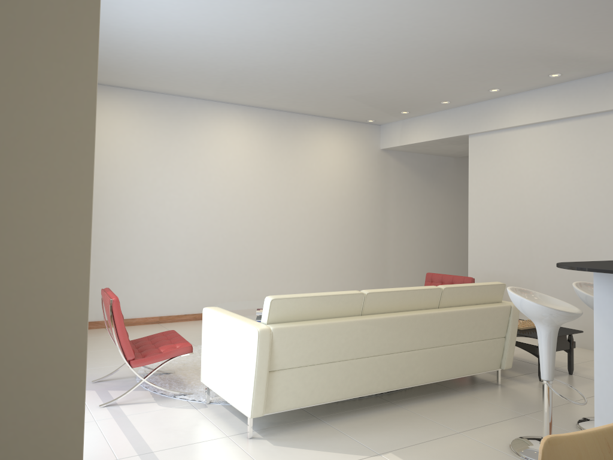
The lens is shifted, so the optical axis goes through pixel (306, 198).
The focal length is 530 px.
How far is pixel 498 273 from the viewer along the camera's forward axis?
288 inches

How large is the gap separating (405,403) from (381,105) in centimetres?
482

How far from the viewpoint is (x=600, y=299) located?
300cm

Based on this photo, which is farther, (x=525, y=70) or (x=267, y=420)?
(x=525, y=70)

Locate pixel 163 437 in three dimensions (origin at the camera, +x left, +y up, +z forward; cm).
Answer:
(93, -155, 345)

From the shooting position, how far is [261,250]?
8.15 m

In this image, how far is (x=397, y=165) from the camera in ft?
31.6

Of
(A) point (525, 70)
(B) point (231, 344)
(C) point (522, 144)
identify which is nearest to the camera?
(B) point (231, 344)

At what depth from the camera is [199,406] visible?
13.2 feet

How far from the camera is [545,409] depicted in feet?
10.9

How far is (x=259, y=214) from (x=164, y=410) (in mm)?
4425

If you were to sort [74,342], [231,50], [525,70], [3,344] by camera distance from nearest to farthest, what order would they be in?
1. [3,344]
2. [74,342]
3. [231,50]
4. [525,70]

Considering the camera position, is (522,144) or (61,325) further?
(522,144)

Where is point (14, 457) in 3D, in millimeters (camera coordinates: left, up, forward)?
(712, -630, 1291)

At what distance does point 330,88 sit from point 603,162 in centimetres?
339

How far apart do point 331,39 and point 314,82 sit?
161 cm

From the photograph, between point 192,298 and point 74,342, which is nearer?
point 74,342

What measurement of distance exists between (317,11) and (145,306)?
4.69 meters

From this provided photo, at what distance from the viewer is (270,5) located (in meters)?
4.37

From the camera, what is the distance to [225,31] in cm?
498

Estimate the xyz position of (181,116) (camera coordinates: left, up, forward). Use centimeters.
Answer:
(178, 117, 755)

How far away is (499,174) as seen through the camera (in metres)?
7.36

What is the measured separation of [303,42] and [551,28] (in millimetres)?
2280
